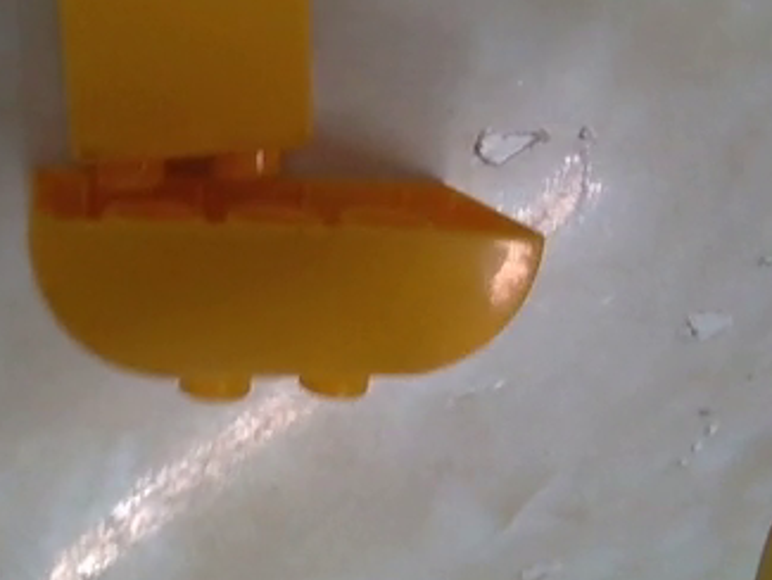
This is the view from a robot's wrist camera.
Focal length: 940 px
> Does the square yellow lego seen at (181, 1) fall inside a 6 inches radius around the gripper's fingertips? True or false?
true
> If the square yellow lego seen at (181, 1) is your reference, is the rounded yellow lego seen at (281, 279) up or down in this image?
down
